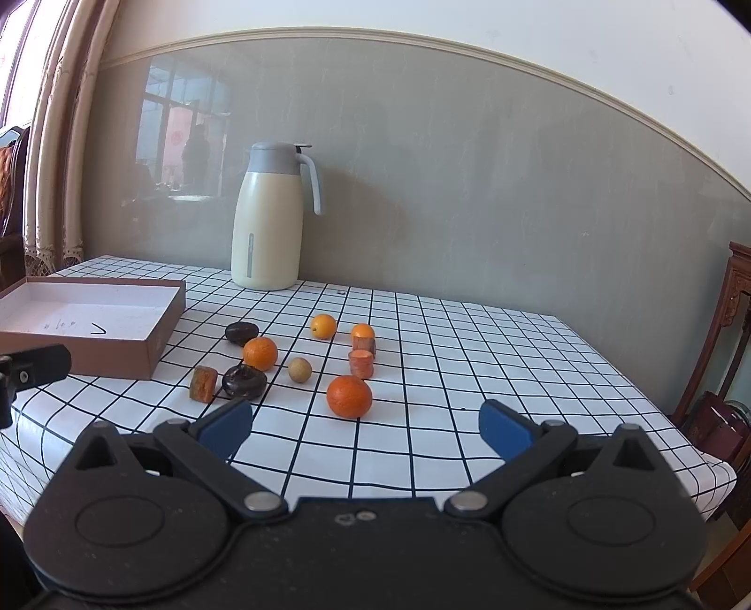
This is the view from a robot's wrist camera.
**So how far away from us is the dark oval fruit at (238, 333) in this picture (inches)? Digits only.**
16.1

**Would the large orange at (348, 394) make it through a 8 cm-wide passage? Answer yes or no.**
yes

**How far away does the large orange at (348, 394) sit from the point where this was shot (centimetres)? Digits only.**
30.7

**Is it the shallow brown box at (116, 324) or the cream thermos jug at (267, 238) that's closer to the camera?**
shallow brown box

